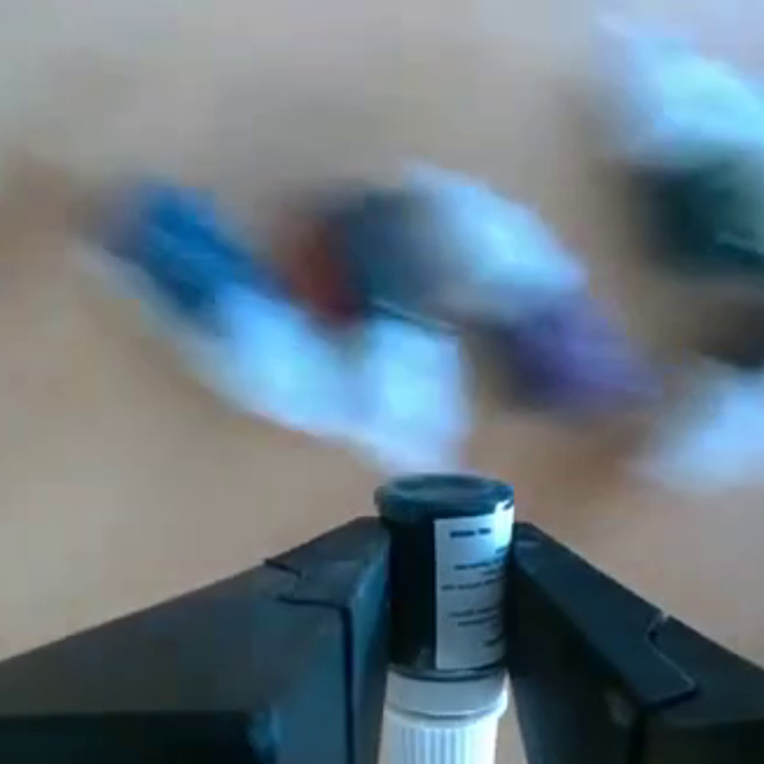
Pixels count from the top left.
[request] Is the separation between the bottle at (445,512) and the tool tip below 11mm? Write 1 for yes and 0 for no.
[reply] 0
